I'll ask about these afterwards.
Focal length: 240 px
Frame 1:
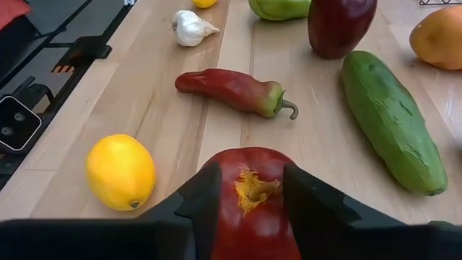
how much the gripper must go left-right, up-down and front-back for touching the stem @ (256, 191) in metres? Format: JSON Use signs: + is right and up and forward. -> {"right_m": 0.001, "up_m": -0.011, "forward_m": 0.001}
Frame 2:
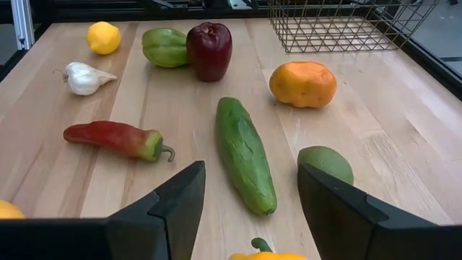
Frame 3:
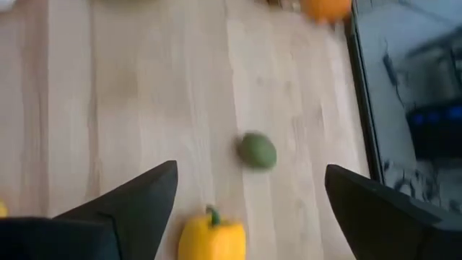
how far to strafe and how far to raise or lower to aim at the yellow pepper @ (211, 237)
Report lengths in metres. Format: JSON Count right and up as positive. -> {"right_m": -0.033, "up_m": -0.137}
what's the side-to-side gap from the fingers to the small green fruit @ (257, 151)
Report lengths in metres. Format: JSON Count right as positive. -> {"right_m": 0.022}
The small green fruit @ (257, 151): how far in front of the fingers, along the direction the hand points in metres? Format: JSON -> {"answer_m": 0.198}
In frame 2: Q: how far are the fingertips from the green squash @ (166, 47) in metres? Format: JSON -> {"answer_m": 0.319}
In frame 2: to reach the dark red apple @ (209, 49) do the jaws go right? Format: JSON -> {"answer": false}
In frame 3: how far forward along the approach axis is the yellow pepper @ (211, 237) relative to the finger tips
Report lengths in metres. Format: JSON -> {"answer_m": 0.098}
